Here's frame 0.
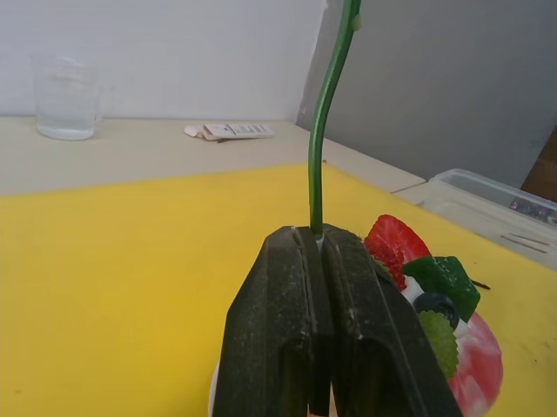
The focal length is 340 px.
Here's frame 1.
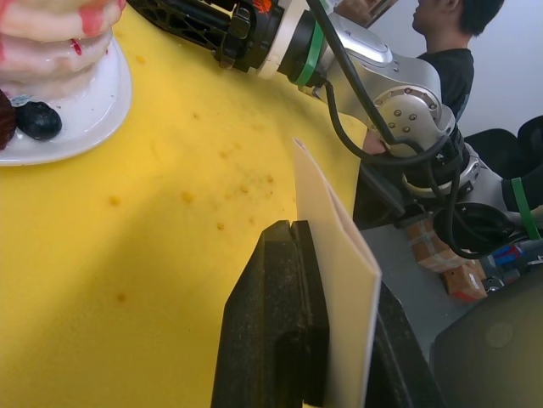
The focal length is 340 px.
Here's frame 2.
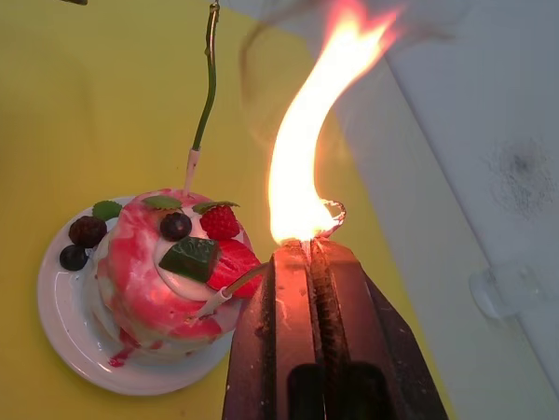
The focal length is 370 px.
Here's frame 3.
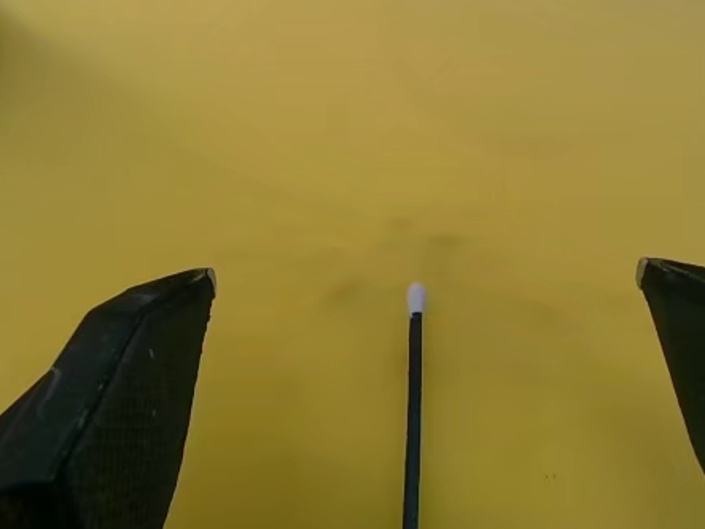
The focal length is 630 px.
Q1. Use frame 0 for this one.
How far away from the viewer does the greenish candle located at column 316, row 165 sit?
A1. About 86 millimetres.

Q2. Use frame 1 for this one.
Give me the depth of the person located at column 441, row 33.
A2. Around 887 millimetres.

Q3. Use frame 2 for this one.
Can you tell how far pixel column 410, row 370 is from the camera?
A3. Maybe 61 millimetres.

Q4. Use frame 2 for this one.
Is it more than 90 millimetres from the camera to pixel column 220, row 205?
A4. yes

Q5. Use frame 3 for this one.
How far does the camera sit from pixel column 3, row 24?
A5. Somewhere near 198 millimetres.

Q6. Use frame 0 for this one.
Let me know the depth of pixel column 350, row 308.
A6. 59 millimetres or so.

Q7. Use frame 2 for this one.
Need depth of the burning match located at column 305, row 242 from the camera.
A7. Depth: 96 millimetres.

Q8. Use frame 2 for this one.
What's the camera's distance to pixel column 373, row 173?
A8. Estimated at 492 millimetres.

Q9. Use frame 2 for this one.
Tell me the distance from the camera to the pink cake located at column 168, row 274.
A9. Close to 158 millimetres.

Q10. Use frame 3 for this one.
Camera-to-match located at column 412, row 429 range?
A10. 126 millimetres from the camera.

